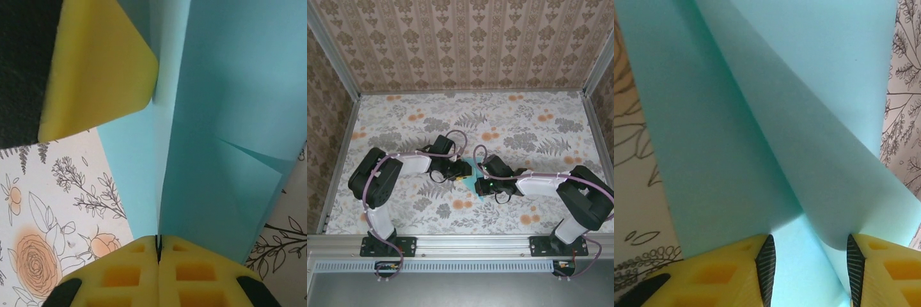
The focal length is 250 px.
gripper-frame in-plane TCP move to the paper at (726, 160) = 2.5 centimetres to the left, 3.8 centimetres up
